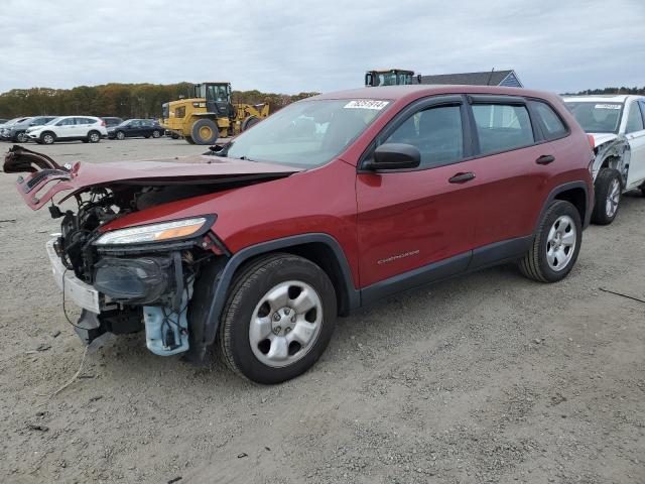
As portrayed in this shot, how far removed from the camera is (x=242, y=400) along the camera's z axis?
288cm

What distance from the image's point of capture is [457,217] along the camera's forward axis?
3602mm

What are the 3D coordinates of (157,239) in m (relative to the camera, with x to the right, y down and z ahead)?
(-0.83, -0.01, 2.54)

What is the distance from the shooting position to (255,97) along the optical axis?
54344 millimetres

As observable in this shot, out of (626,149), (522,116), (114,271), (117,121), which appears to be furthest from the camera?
(117,121)

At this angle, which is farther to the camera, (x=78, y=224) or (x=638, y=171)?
(x=638, y=171)

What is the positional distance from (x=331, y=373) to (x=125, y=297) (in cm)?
134

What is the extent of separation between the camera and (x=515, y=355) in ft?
11.1

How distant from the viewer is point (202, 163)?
3338 millimetres

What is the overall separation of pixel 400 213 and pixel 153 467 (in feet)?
6.59

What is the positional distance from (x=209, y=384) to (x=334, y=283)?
98cm

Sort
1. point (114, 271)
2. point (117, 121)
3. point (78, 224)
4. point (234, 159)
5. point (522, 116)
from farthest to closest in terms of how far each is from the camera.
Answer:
point (117, 121) → point (522, 116) → point (234, 159) → point (78, 224) → point (114, 271)

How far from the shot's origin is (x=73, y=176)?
273cm

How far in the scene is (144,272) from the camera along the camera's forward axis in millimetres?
2488

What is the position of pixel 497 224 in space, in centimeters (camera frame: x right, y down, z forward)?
(138, -14, 395)

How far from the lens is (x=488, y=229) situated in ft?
12.8

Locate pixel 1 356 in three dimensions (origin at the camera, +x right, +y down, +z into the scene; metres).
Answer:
(-2.15, 0.76, 3.36)

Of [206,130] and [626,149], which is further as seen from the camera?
[206,130]

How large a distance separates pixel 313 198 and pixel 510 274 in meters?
2.79

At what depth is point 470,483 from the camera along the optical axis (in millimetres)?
2252

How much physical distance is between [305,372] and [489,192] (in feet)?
6.31

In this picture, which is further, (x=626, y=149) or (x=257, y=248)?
(x=626, y=149)

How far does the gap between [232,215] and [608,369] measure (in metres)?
2.54
